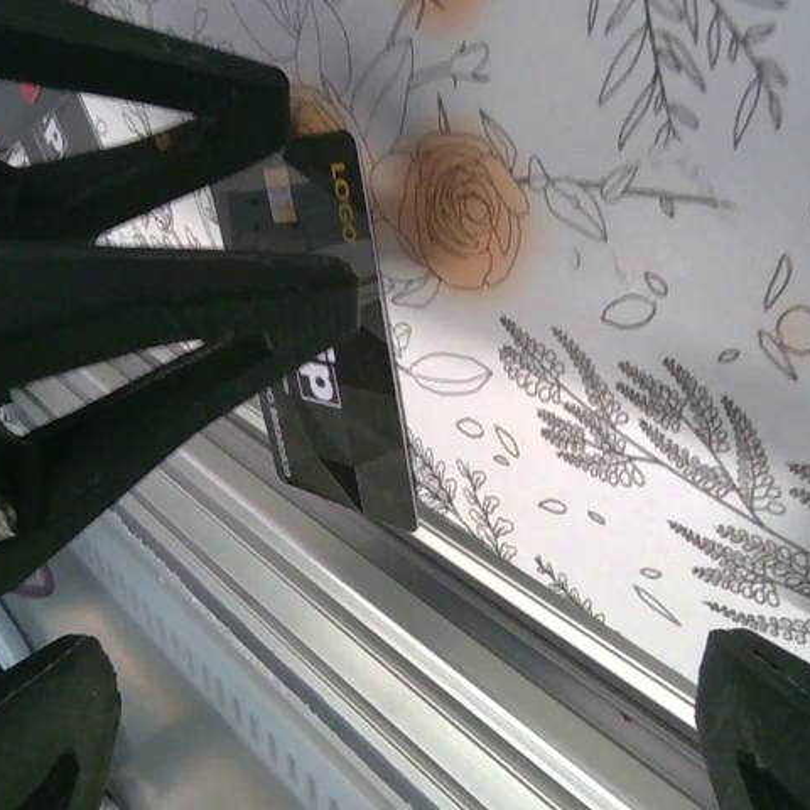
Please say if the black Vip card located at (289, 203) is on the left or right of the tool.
The black Vip card located at (289, 203)? left.
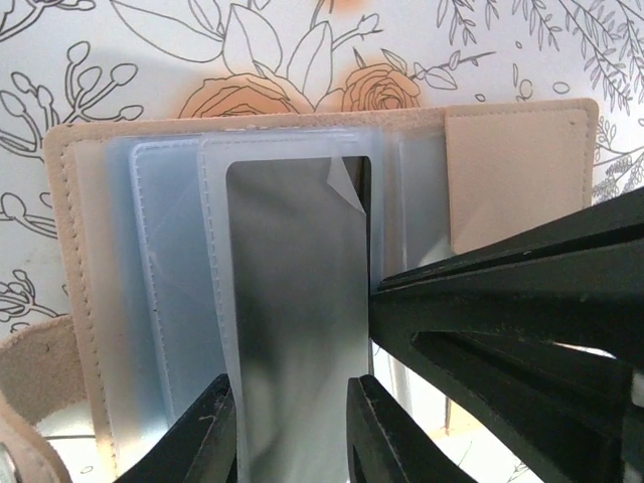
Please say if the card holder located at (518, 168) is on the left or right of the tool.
The card holder located at (518, 168)? right.
